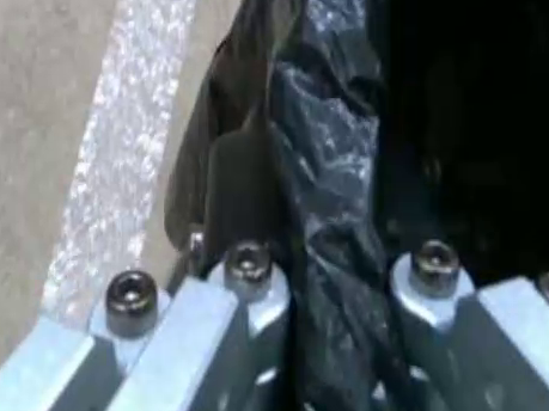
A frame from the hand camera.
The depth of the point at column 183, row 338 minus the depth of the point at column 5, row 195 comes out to -9.8 inches.
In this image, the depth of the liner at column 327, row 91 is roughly 4.2 inches.
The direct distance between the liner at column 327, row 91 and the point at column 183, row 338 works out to 1.8 inches.
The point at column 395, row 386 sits 3.7 inches from the camera.
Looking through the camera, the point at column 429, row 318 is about 3.6 inches away.
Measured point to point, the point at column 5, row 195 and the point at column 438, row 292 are 11.6 inches apart.
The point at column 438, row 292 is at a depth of 3.7 inches.
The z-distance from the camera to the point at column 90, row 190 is 13.4 inches.
